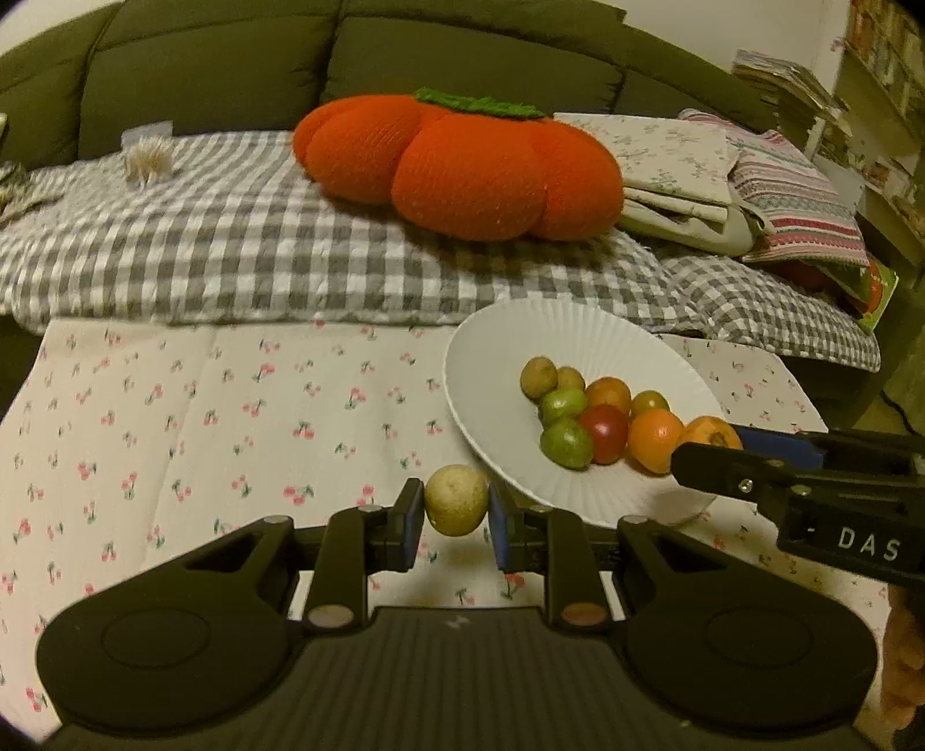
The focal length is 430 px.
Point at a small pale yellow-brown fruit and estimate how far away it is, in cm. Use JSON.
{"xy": [456, 500], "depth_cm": 14.6}
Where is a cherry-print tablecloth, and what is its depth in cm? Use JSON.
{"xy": [174, 439], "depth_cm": 23.8}
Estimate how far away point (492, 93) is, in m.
0.683
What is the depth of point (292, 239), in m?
0.334
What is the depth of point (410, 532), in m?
0.111
